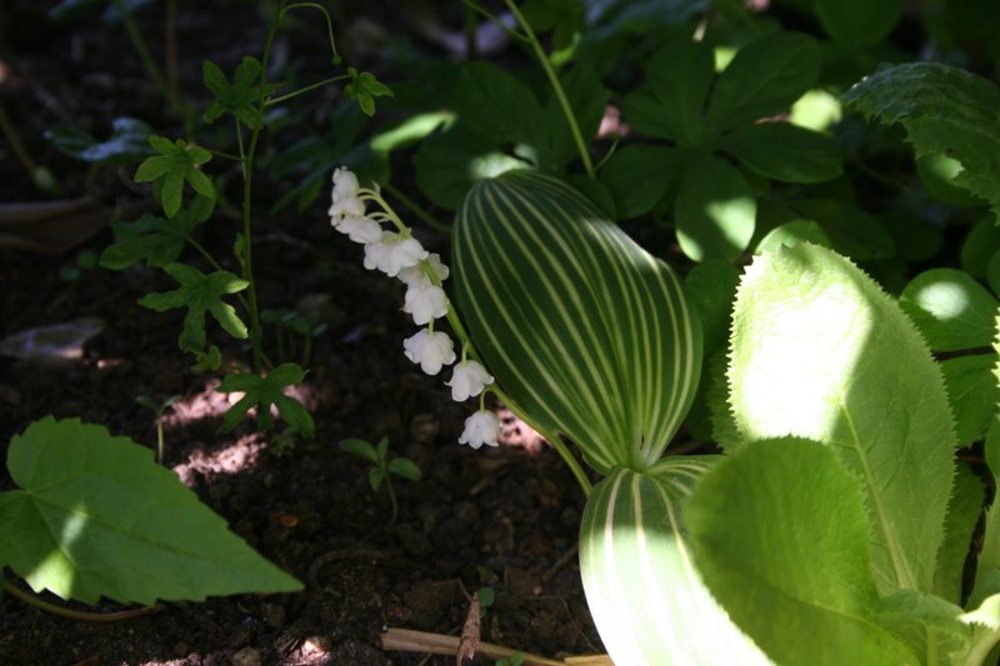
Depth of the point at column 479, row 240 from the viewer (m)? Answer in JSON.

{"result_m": 0.497}

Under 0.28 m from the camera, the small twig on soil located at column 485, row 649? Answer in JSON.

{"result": false}

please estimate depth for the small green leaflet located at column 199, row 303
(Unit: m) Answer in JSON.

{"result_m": 0.462}

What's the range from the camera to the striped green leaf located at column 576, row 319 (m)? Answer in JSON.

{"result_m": 0.476}

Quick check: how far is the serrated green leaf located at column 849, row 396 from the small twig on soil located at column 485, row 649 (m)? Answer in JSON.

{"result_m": 0.121}

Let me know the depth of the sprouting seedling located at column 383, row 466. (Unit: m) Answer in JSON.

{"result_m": 0.493}

